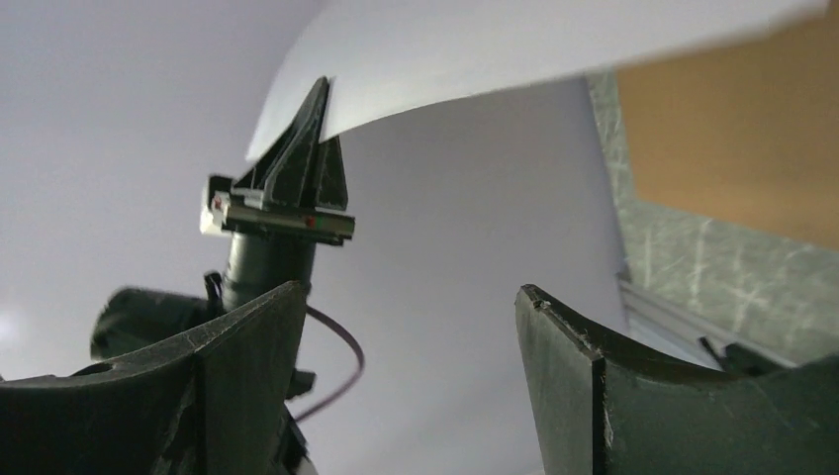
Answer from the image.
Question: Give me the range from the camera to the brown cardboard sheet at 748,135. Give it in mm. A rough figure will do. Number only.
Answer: 347

